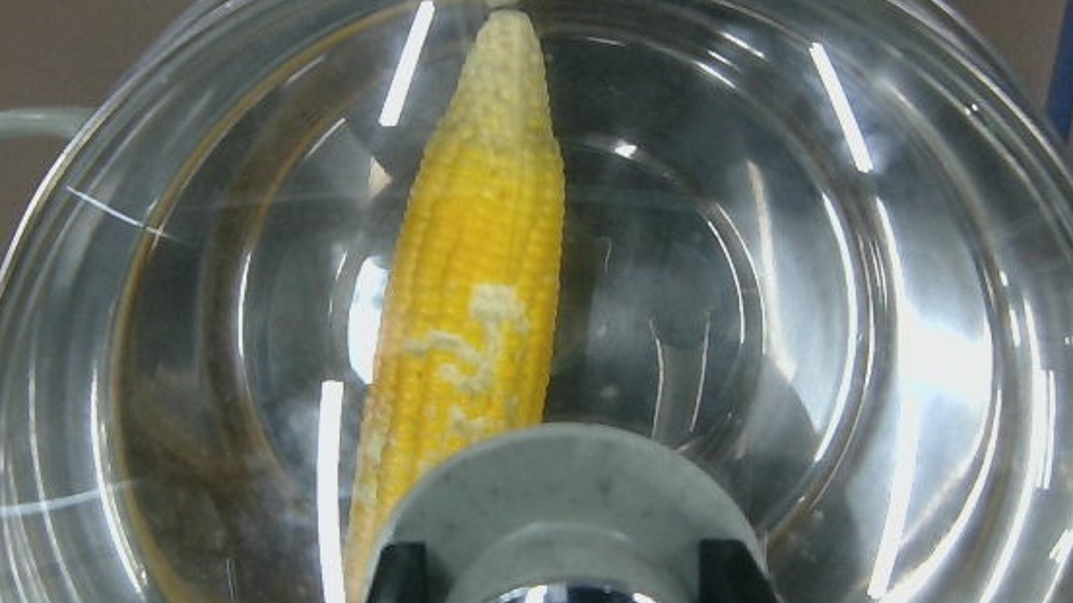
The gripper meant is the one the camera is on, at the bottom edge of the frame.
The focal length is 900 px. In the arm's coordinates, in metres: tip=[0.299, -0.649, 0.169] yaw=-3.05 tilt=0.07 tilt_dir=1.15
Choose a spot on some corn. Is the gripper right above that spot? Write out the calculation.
Corn: pixel (462, 357)
Going straight down, the gripper lands at: (551, 427)
Error right in the image: about -0.023 m
Error up in the image: about 0.025 m
Image right, in the arm's axes = (cos(yaw), sin(yaw)) = (cos(-3.05), sin(-3.05)) = (-0.996, -0.091)
Image up, in the arm's axes = (-sin(yaw), cos(yaw)) = (0.091, -0.996)
Move = error right * image right + error up * image up = -0.023 * (-0.996, -0.091) + 0.025 * (0.091, -0.996) = (0.025, -0.023) m
Goal = tip + move = (0.299, -0.649) + (0.025, -0.023) = (0.324, -0.672) m
Distance to move = sqrt(0.025^2 + (-0.023)^2) = 0.034 m
Lined up (within 0.02 m)? 0.034 >= 0.02, so no
